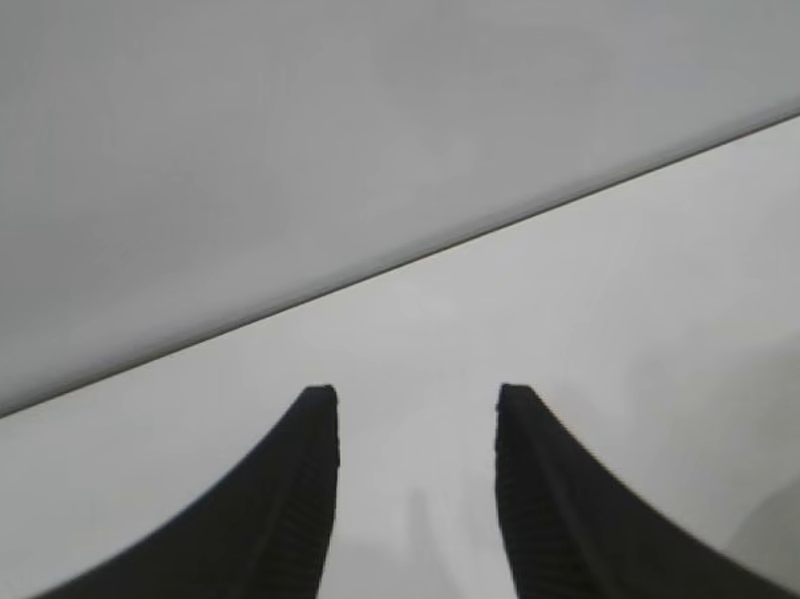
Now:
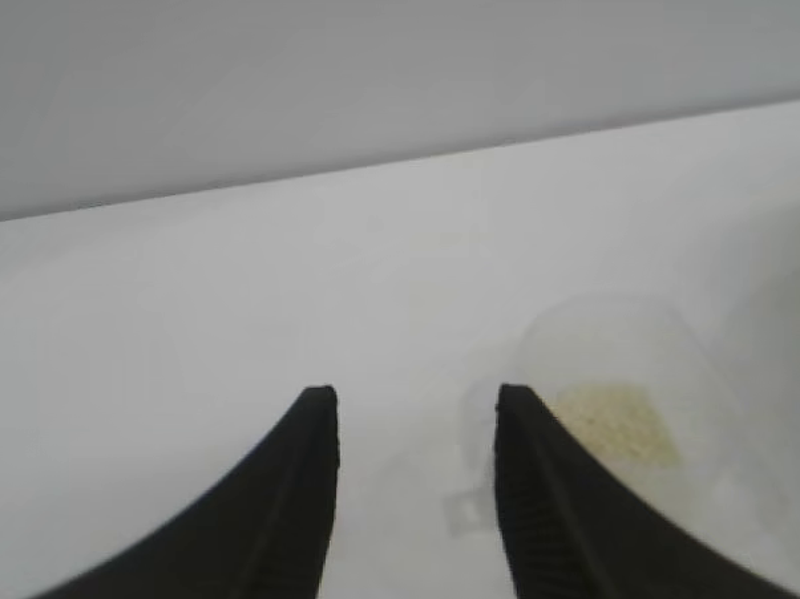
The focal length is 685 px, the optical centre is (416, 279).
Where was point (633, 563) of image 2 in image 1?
on the gripper
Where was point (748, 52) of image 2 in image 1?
[626, 118]
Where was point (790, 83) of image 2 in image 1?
[676, 133]
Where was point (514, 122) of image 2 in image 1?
[316, 261]
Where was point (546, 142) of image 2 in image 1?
[365, 283]
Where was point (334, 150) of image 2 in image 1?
[47, 357]
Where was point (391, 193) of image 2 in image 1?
[148, 429]
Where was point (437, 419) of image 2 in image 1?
out of view
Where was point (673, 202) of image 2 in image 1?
hidden
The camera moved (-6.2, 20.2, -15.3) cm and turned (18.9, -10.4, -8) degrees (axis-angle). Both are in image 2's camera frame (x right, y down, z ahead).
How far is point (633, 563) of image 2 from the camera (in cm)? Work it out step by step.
Same point in image 1: it moves with the camera, so can't triangulate
Depth by eye ~ 7.0 cm
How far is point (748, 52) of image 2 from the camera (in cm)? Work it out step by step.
Same point in image 1: (626, 118)
Lens distortion: small
Corrected for the turn = (626, 118) rotated by (-18.9, 10.4, 8) degrees = (774, 385)
Parallax in y = 385 - 52 = 333 px
Pixels from centre = 385 - 279 = 106 px
Depth = (focal length * move down - pixels from centre * move ahead) / parallax = (685 * 20.2 - 106 * (-15.3)) / 333 = (13837 - (-1621.8)) / 333 = 15458.8 / 333 = 46.4 cm
